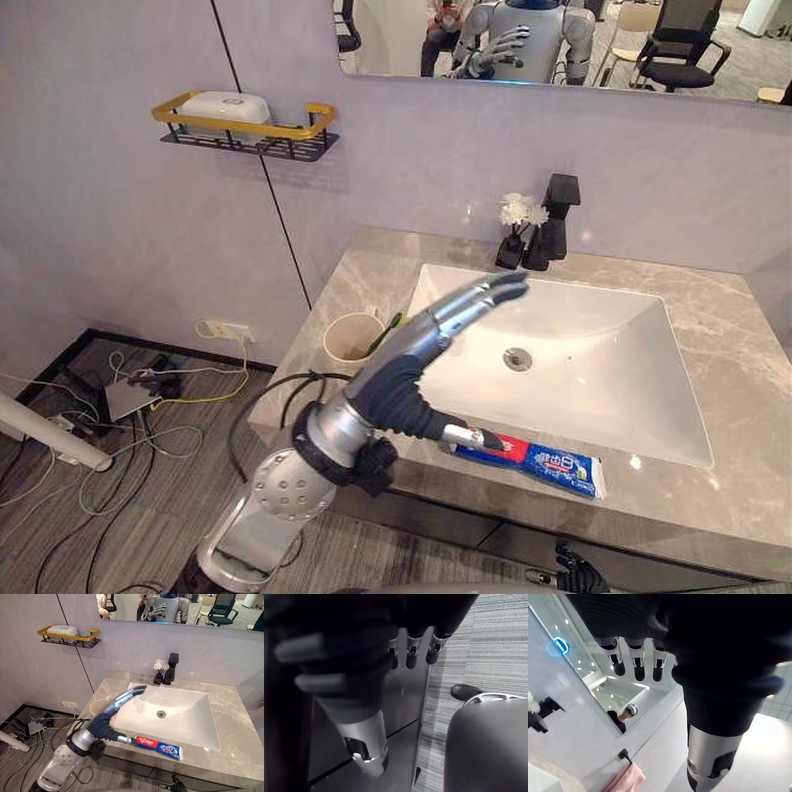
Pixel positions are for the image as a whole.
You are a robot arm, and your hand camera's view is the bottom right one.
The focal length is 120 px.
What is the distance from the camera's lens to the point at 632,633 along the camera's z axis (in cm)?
7.8

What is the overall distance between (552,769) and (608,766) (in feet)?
0.893

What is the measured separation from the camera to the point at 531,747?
407mm

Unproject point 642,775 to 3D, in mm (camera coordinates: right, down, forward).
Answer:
(-130, 499, 791)

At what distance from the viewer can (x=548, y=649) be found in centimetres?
39.5

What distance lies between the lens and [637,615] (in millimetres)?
60

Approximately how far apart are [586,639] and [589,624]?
1.604 ft

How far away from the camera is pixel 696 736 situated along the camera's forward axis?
0.227 feet

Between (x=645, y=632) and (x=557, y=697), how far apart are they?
516 millimetres

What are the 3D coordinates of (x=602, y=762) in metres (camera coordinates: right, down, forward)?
(-0.309, 0.336, 0.636)

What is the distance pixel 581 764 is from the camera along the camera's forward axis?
1.818 feet

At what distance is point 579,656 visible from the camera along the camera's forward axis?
0.464m

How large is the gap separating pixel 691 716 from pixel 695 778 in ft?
0.153

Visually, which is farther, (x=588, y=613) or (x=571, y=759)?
(x=571, y=759)

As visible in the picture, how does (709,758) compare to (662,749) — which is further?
(662,749)

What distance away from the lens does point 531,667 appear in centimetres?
37.5

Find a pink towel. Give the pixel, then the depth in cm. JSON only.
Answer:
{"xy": [627, 780], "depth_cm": 68.1}

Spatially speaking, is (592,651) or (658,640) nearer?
(658,640)
